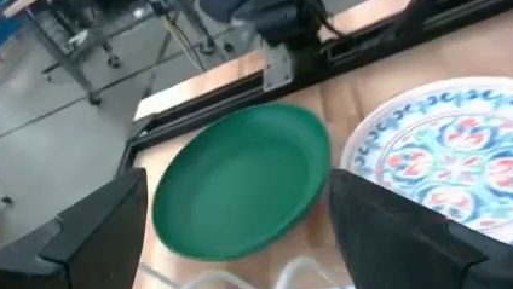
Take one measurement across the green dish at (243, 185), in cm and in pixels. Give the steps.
Real span ~ 25.2 cm
Edge pixels: (165, 245), (320, 121)
Span in pixels = sqrt((320 - 165)**2 + (245 - 121)**2) = 198 px
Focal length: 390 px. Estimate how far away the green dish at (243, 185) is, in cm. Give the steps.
Distance = focal length * real span / span in pixels = 390 * 25.2 / 198 = 49.6 cm
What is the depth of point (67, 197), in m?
2.466
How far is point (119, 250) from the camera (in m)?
0.080
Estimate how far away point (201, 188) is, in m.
0.570
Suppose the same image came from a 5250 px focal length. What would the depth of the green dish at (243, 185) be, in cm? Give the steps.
Distance = focal length * real span / span in pixels = 5250 * 25.2 / 198 = 668.2 cm
